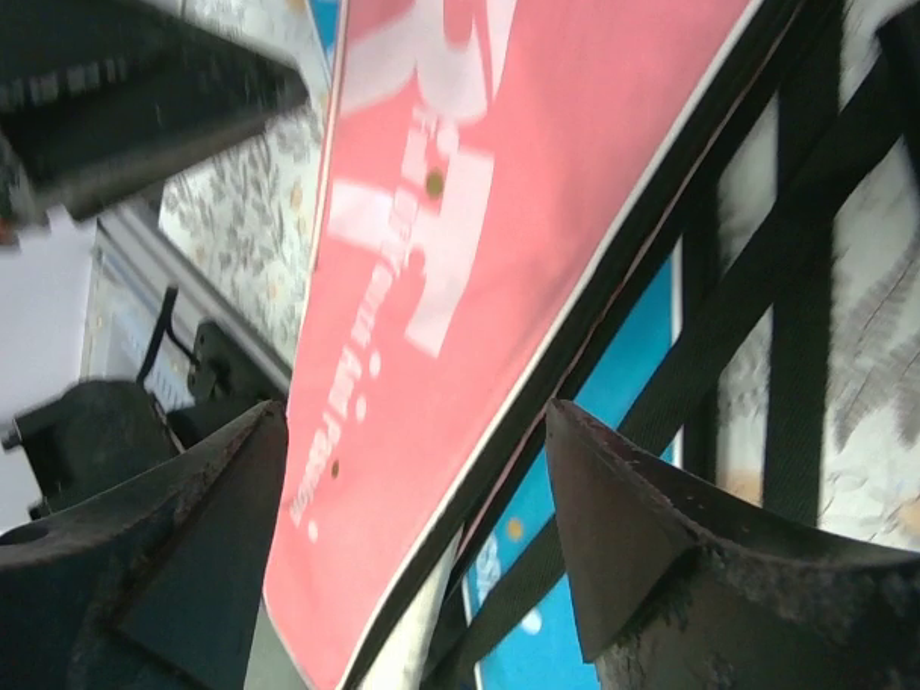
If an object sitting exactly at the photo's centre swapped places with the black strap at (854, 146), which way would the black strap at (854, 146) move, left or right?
left
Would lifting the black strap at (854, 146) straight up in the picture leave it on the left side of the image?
no
